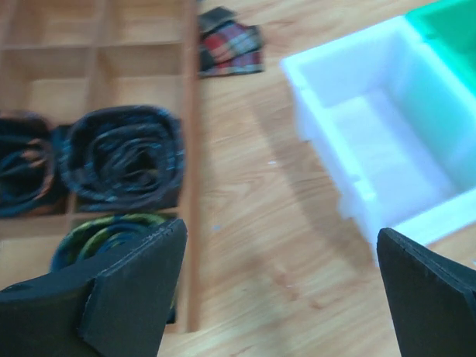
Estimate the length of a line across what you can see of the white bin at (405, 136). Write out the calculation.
Actual span ≈ 18.3 cm
Opposite edges: (353, 34), (451, 232)
Apparent span = √((451 - 353)² + (232 - 34)²) = 221 px
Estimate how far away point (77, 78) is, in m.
0.345
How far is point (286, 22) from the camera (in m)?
0.411
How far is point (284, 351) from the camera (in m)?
0.261
